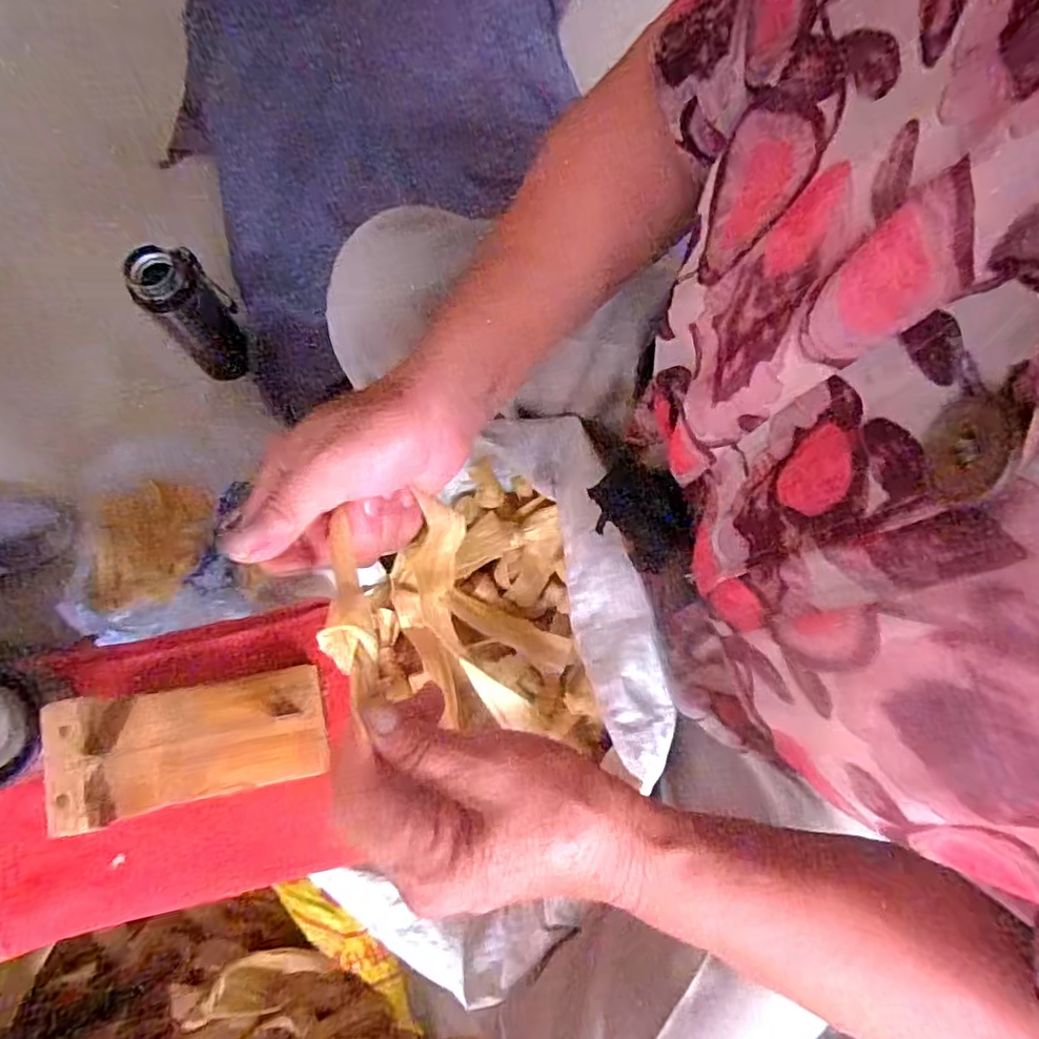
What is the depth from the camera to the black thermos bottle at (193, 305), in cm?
76.9
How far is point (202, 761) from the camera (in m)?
0.30
